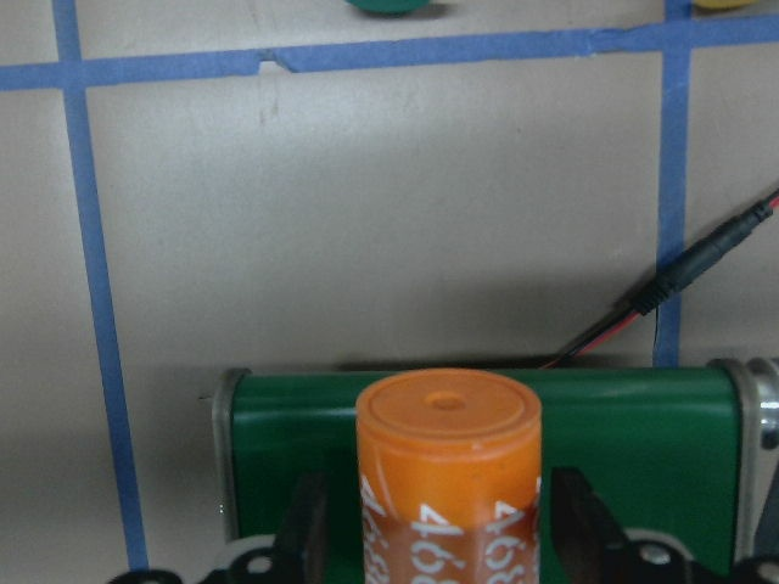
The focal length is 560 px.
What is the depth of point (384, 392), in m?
0.148
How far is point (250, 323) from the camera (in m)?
0.245
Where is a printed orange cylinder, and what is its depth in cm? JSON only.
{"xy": [447, 437], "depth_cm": 12.6}
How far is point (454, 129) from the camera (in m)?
0.224
